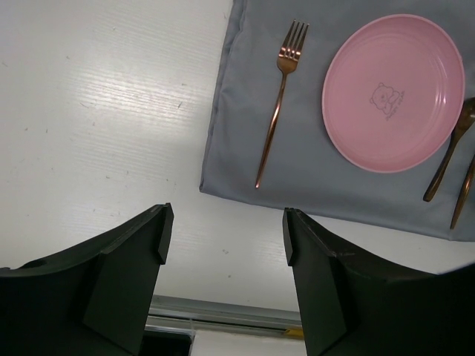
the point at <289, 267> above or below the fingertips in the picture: below
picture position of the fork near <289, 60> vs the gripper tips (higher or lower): higher
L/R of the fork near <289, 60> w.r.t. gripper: right
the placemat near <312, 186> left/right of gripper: right
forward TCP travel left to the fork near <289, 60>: 10.7 inches
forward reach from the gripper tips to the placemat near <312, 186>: 6.8 inches
